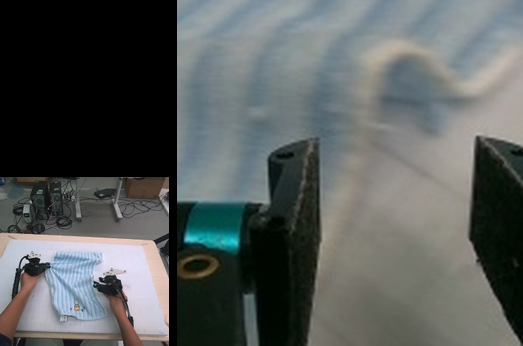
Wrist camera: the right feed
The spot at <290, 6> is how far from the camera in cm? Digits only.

18.3

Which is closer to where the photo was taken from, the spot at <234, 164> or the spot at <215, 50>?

spot at <234, 164>

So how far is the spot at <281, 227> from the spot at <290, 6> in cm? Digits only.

13.0

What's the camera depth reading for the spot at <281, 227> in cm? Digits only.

7.3

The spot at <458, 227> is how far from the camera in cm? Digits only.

13.1

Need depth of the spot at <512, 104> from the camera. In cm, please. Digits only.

15.2

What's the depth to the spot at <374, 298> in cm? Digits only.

12.4

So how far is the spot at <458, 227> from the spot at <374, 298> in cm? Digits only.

2.8

